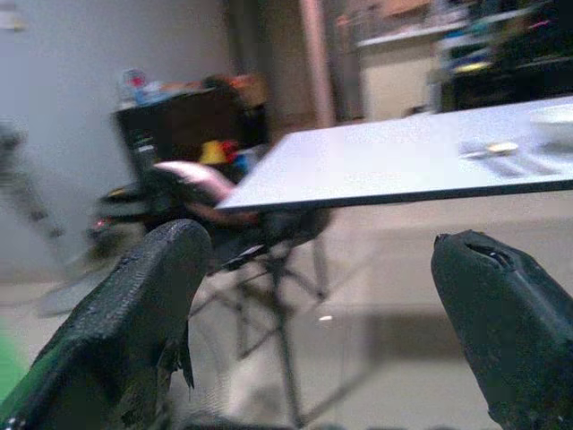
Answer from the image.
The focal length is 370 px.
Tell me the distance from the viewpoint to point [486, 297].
About 7.6 cm
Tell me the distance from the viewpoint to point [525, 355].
About 6.6 cm
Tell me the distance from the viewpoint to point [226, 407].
About 98.4 cm
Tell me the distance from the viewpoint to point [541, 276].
About 6.9 cm
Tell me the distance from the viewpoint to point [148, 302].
About 6.9 cm
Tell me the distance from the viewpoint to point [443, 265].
About 9.3 cm
